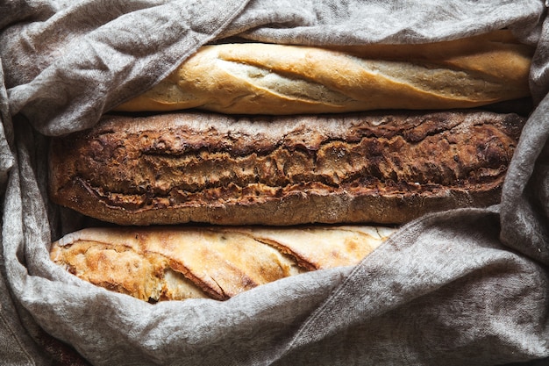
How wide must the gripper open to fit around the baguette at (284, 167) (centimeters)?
Approximately 8.5 cm
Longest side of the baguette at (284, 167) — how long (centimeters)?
Approximately 36.8 cm
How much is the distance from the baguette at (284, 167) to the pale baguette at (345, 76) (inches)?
Approximately 3.4 in
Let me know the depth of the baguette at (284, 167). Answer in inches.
Approximately 29.7 in
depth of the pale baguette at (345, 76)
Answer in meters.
Approximately 0.740 m
